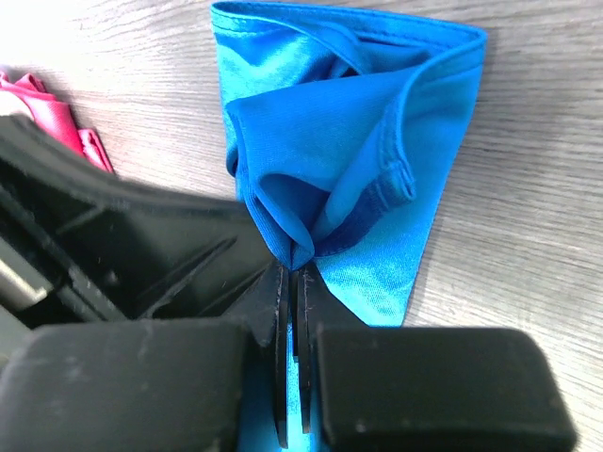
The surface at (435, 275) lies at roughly 15 cm from the camera.
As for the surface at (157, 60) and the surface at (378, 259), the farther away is the surface at (157, 60).
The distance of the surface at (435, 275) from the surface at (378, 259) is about 2 cm.
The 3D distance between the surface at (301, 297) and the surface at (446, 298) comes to 7 cm.
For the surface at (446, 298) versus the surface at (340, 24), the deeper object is the surface at (446, 298).
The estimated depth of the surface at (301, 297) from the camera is 10 cm.
